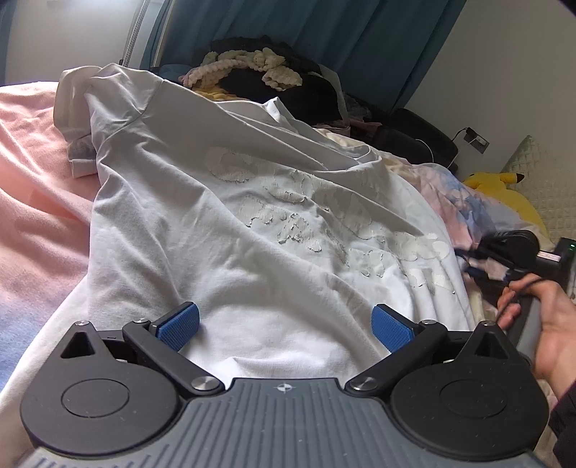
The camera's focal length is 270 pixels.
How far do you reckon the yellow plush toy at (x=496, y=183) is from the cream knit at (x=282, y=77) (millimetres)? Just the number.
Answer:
971
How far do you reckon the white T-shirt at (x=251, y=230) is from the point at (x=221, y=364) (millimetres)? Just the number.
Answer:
90
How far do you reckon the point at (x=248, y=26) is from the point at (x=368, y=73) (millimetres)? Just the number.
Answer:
805
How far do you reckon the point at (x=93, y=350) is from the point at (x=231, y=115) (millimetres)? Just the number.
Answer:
246
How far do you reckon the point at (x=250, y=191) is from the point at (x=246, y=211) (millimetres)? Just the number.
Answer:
28
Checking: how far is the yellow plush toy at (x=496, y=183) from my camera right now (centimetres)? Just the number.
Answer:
80.5
